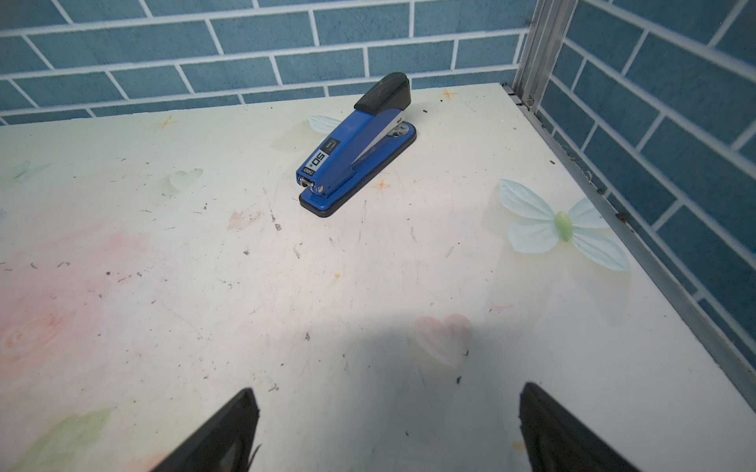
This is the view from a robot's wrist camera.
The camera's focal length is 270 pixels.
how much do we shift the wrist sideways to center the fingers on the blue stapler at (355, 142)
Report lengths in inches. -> 1.0 inches left
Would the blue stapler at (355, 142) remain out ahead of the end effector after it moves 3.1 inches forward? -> Yes
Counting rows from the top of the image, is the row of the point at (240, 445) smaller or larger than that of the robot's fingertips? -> Larger
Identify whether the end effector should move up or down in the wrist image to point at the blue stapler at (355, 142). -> Up
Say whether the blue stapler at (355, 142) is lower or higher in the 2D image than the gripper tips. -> Higher
